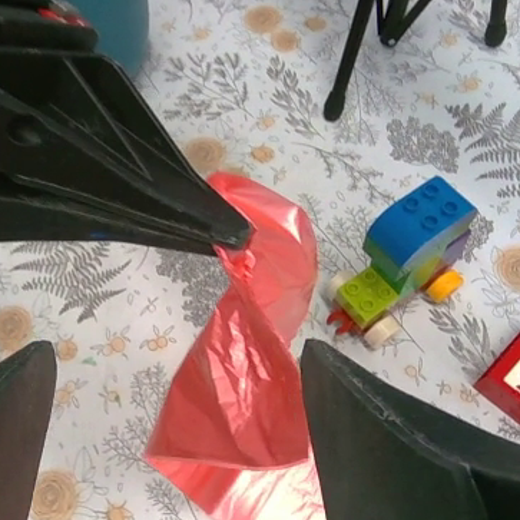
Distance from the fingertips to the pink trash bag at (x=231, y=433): 49 mm.
